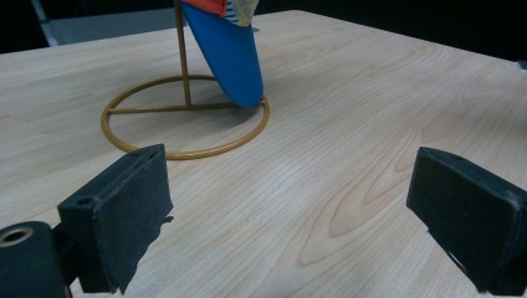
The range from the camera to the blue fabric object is 216 mm.
